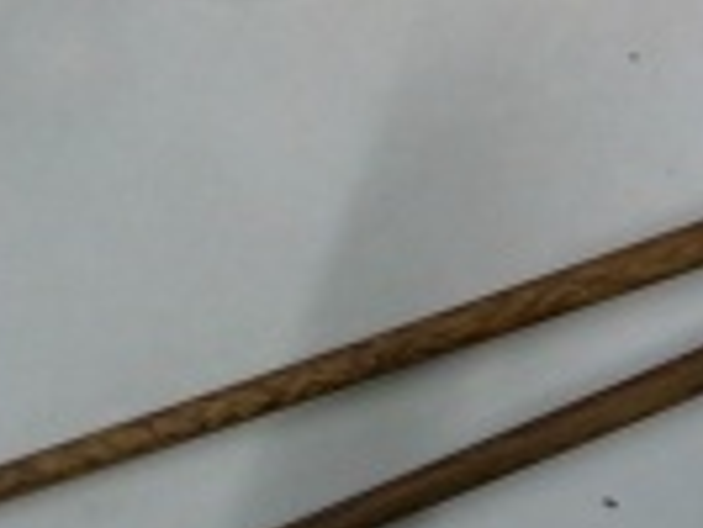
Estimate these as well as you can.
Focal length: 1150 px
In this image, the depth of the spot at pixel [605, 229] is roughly 16cm.
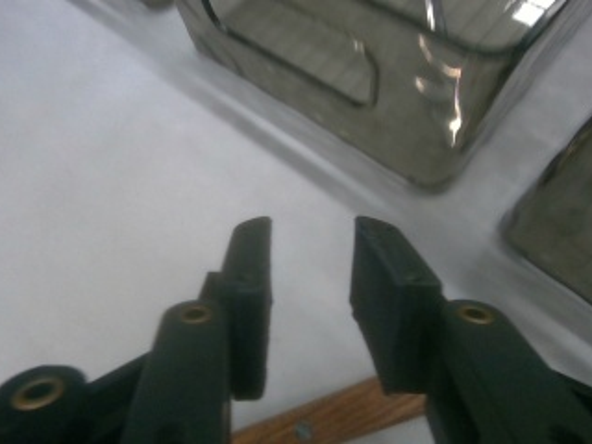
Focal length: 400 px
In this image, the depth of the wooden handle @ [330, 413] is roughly 13cm.
